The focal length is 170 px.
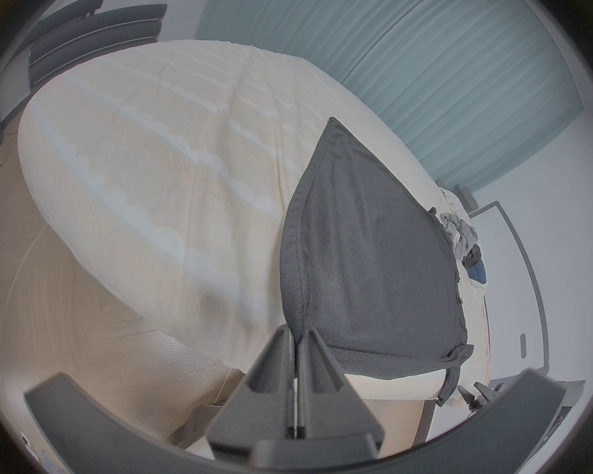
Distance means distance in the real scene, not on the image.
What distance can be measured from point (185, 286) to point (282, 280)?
2.61 inches

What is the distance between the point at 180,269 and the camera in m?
0.10

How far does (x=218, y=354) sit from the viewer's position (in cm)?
10.3

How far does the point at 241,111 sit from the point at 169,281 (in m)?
0.22

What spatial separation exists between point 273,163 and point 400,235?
225 millimetres

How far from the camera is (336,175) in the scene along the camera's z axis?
22.0 centimetres

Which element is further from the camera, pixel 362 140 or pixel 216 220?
pixel 362 140

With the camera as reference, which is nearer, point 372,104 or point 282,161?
point 282,161

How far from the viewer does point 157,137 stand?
11.5 centimetres

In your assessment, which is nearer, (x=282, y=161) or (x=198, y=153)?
(x=198, y=153)

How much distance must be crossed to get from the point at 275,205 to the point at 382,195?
0.22m

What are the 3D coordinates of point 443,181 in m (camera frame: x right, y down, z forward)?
(1.610, -0.614, 1.441)

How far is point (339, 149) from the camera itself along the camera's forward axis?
0.26 m

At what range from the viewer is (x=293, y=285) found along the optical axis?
113 millimetres

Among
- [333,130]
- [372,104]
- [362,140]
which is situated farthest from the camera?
[372,104]

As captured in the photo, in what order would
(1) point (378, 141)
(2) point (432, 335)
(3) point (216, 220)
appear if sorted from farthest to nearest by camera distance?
(1) point (378, 141) > (2) point (432, 335) > (3) point (216, 220)

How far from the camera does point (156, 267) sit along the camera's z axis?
0.292 feet

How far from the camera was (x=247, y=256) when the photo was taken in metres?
0.12

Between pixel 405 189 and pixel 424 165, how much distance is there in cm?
158.8

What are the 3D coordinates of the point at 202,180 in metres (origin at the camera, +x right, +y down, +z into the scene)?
(-0.077, -0.047, 0.124)

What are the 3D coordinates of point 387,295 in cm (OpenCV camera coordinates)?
(10.7, 6.9, 17.8)

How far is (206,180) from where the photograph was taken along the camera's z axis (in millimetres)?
126

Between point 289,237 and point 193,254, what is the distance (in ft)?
0.24
